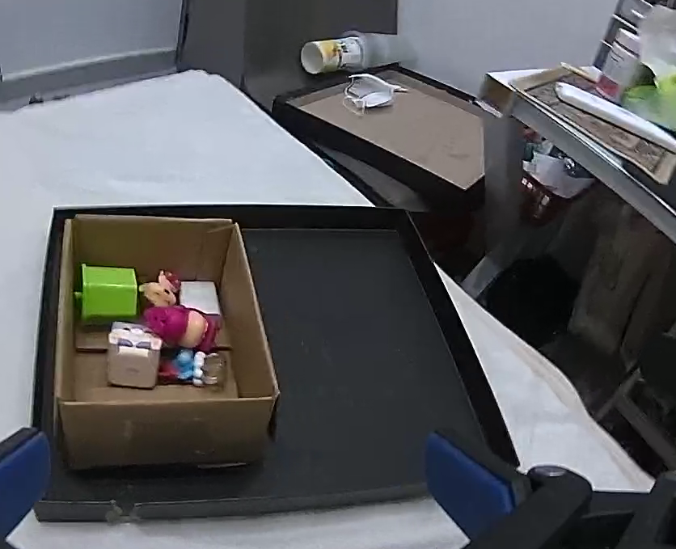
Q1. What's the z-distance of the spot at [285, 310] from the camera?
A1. 624 millimetres

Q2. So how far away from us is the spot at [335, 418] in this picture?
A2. 543 millimetres

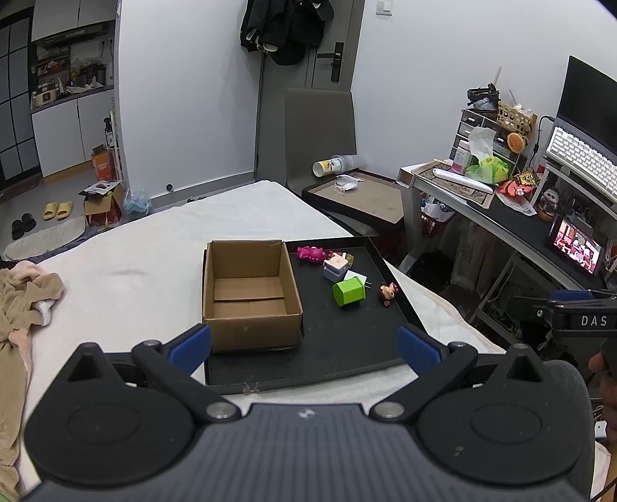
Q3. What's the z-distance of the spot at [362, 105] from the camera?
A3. 1186 millimetres

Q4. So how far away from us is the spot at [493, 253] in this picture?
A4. 812 millimetres

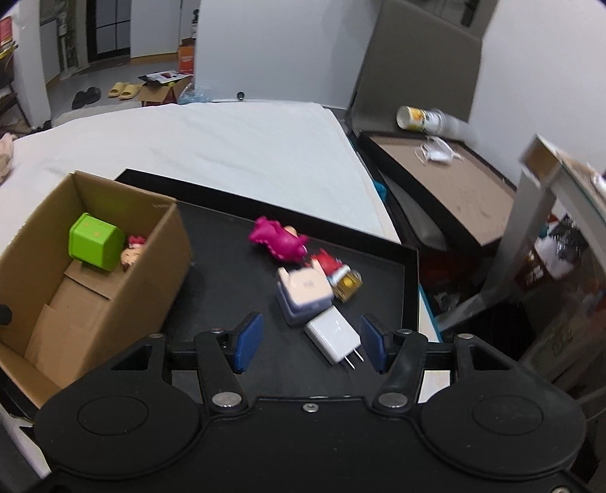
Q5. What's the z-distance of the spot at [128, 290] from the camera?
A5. 172 millimetres

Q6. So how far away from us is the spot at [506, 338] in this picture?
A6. 551 millimetres

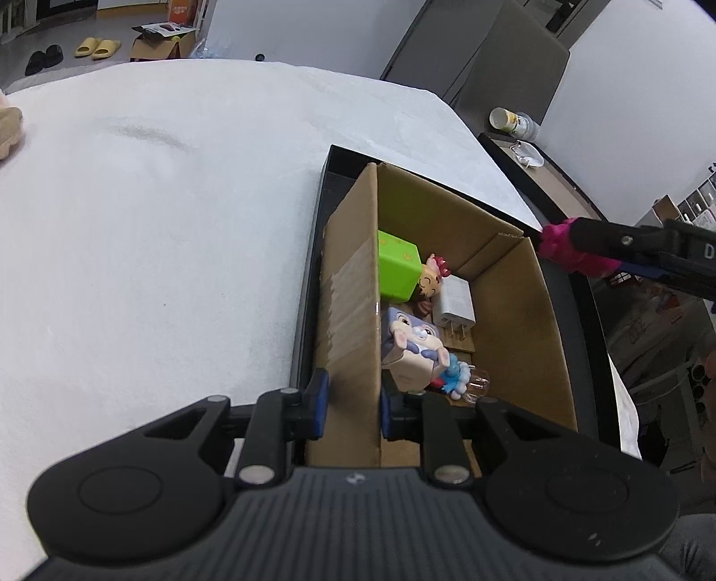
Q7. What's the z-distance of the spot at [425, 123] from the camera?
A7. 535 millimetres

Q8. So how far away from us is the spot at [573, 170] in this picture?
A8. 846 millimetres

